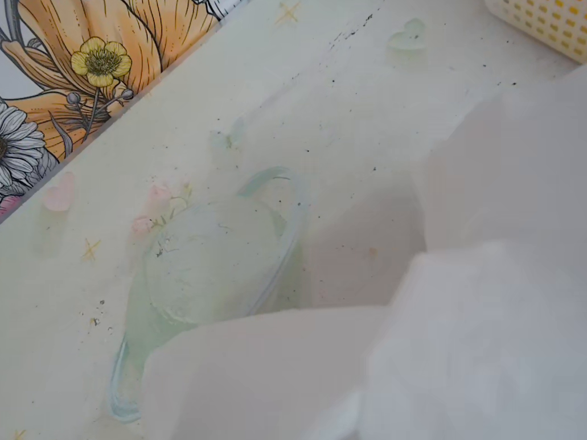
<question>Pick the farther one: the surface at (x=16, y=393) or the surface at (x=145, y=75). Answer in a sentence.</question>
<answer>The surface at (x=145, y=75) is deeper.</answer>
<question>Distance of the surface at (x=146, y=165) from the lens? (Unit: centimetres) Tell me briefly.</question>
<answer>Looks like 43.2 centimetres.</answer>
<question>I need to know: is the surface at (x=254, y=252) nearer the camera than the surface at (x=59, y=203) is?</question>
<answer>Yes.</answer>
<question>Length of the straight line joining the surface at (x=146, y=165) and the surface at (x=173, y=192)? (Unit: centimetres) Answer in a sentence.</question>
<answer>The distance is about 5.4 centimetres.</answer>
